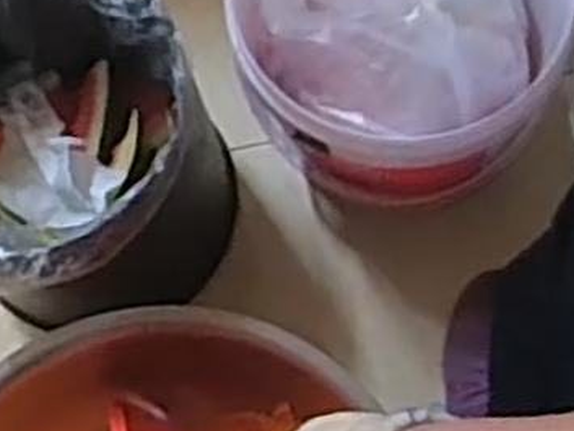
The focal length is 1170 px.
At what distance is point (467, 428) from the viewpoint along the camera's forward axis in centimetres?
56.3

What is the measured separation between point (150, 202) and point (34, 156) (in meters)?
0.190

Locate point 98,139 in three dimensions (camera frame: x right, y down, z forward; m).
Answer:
(-0.141, -0.058, 0.886)

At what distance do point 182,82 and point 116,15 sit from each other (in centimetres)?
6.3

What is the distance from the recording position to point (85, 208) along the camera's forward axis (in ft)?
2.801

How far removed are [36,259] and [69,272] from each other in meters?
0.021

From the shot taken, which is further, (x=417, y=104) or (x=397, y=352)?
(x=397, y=352)

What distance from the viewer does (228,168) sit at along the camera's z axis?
0.980 m

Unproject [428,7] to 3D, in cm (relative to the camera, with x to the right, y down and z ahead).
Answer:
(9.8, -14.5, 80.6)

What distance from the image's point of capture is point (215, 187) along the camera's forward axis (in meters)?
0.982

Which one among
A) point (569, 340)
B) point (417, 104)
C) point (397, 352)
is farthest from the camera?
point (397, 352)

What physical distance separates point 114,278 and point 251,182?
136 mm

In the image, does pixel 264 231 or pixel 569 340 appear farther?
pixel 264 231

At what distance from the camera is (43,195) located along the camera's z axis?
883 millimetres

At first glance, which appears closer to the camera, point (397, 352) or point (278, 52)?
point (278, 52)

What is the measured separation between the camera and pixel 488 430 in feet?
1.817

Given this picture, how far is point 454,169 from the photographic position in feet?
2.793

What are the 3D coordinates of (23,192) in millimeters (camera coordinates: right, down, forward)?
(-196, -17, 888)

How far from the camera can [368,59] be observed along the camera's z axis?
816 millimetres

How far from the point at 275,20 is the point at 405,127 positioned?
120 millimetres

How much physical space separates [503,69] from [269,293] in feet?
0.945

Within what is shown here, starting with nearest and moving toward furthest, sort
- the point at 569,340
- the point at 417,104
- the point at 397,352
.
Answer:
1. the point at 569,340
2. the point at 417,104
3. the point at 397,352

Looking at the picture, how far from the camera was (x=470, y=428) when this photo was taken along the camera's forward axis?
562mm
